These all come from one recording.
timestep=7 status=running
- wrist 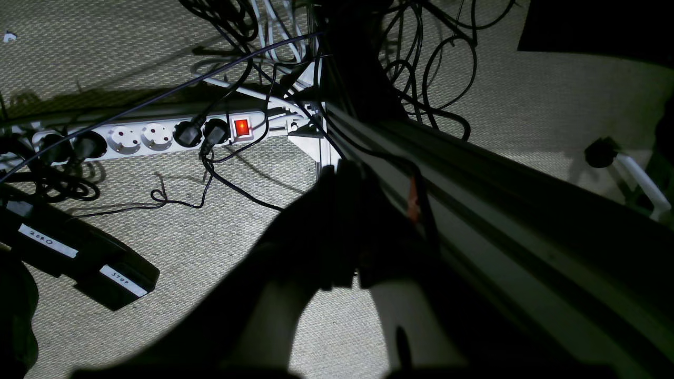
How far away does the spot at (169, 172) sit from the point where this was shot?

21.6 inches

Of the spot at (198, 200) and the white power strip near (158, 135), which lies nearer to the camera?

the white power strip near (158, 135)

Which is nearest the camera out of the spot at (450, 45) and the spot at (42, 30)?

the spot at (42, 30)

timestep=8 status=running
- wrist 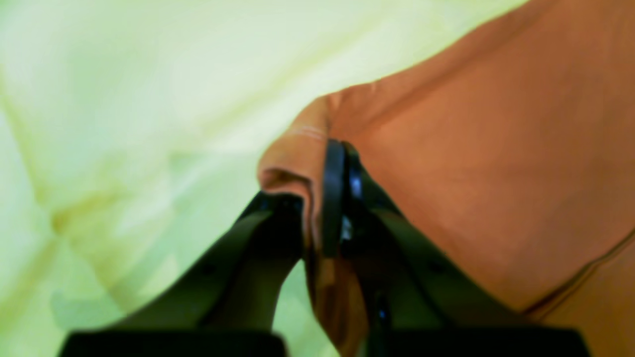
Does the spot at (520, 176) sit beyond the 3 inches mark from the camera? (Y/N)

Y

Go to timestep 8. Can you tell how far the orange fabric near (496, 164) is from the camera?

5.9 inches

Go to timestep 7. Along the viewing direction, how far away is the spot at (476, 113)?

24.8 inches

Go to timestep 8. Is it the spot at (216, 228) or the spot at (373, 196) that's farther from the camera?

the spot at (216, 228)

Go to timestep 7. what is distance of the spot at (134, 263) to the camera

23.4 inches

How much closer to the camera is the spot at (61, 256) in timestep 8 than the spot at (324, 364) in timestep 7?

30.6 inches

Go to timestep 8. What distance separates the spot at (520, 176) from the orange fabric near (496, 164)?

0.6 inches

